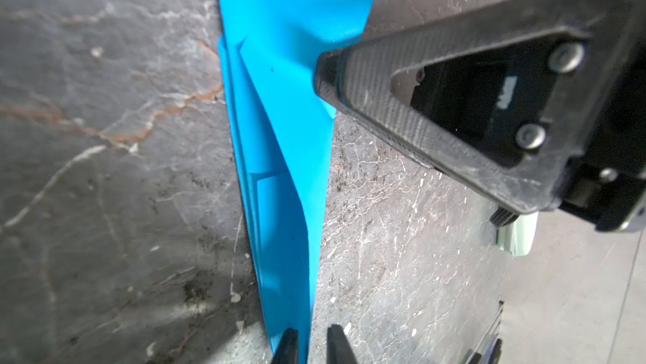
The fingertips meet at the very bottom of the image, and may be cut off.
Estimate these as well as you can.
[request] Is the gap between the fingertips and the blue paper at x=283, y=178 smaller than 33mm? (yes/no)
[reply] No
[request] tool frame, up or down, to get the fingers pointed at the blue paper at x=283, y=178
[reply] Up
